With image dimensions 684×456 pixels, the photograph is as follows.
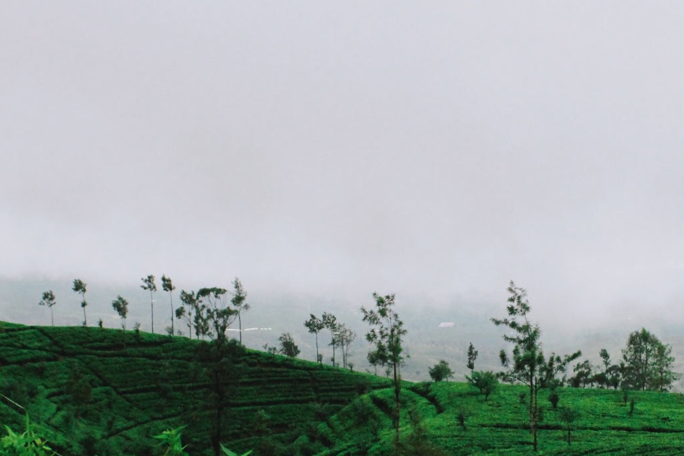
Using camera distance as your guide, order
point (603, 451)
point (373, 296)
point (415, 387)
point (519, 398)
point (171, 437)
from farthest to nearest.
point (415, 387)
point (519, 398)
point (373, 296)
point (603, 451)
point (171, 437)

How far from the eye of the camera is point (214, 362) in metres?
48.0

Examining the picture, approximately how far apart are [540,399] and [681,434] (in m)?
14.0

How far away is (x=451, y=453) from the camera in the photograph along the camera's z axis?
106 ft

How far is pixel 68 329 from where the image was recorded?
73.3 m

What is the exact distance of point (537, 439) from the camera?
107 ft

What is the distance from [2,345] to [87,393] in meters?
15.4

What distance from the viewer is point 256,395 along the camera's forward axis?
62575 mm

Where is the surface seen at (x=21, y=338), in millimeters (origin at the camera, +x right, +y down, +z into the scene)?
(-35073, 13014, 67715)

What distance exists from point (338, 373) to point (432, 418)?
91.1 feet

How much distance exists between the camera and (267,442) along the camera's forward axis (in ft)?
136

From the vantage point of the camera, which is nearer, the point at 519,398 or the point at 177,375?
the point at 519,398

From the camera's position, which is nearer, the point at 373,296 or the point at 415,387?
the point at 373,296

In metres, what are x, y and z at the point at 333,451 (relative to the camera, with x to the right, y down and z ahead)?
(-0.53, 16.06, 39.16)

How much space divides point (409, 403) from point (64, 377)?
35.3 meters

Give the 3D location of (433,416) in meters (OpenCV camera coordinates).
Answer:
(7.57, 15.55, 44.31)

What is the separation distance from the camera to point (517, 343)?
112 feet

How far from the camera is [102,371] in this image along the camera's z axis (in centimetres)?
6332

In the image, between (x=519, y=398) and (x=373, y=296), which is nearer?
(x=373, y=296)

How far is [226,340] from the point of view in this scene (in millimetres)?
56652

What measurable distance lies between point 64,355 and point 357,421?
36222 millimetres

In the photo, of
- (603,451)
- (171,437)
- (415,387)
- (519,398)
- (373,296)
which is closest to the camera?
(171,437)

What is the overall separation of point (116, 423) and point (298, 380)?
20.4 meters
